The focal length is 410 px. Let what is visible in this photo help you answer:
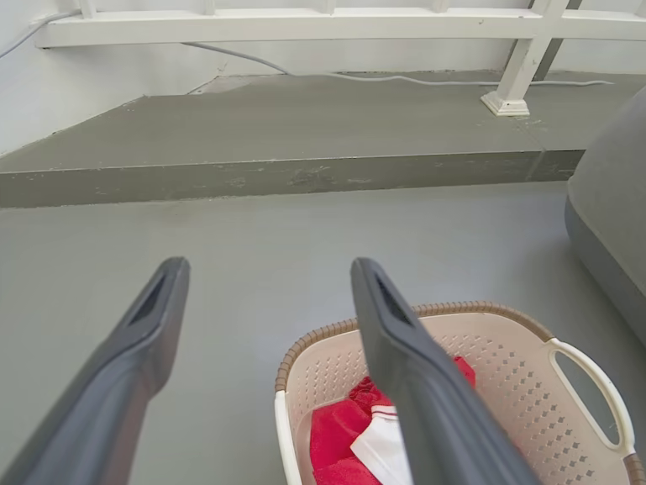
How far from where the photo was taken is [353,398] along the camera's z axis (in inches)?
18.57

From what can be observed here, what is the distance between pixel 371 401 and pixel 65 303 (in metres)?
0.434

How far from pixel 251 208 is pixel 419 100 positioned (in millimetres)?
436

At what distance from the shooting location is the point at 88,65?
67.3 centimetres

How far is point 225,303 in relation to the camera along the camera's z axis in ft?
1.886

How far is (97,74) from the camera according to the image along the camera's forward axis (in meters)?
0.695

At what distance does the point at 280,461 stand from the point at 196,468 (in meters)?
0.092

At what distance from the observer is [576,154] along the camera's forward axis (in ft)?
2.715

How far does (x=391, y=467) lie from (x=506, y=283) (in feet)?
1.212

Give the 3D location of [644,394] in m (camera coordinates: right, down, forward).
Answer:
(0.398, 0.190, 0.561)

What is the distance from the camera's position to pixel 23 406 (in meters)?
0.435

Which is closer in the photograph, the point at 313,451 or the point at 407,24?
the point at 313,451

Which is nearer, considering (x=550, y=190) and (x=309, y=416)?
(x=309, y=416)

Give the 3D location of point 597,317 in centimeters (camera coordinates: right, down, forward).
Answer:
(38.6, 10.6, 64.1)

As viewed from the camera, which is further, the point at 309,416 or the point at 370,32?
the point at 370,32

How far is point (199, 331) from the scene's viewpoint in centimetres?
53.9

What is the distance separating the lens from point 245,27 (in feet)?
2.128

